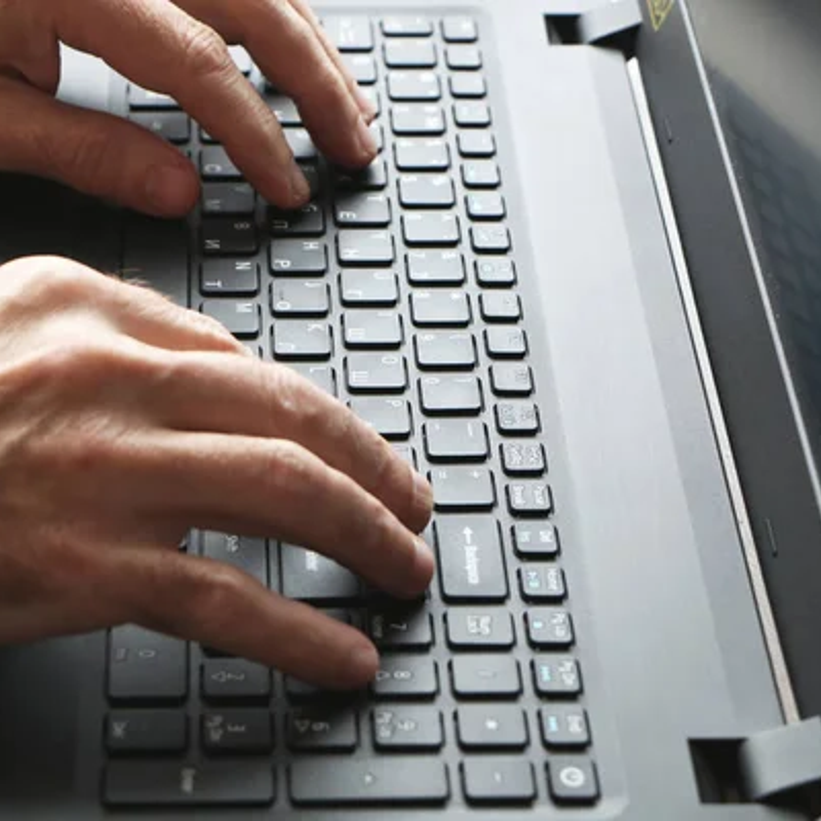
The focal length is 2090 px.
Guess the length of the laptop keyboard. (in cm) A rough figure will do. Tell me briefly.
33 centimetres, roughly.
